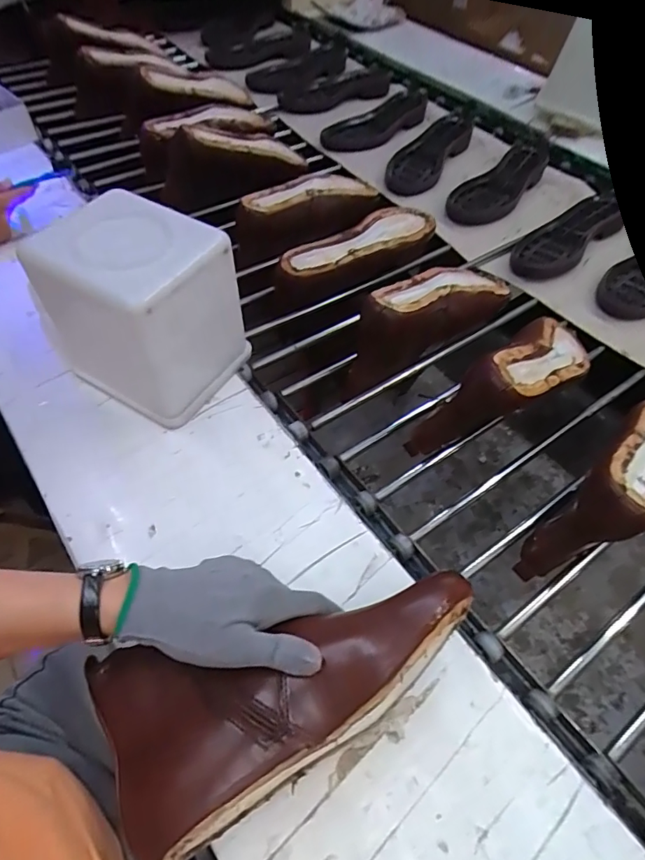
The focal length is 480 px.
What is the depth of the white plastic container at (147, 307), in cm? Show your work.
Opposite edges: (91, 200), (206, 402)
True size ≈ 23.6 cm
Size in pixels = √((206 − 91)² + (402 − 200)²) = 232 px
Depth = focal length × true size / size in pixels = 480 × 23.6 / 232 = 48.8 cm
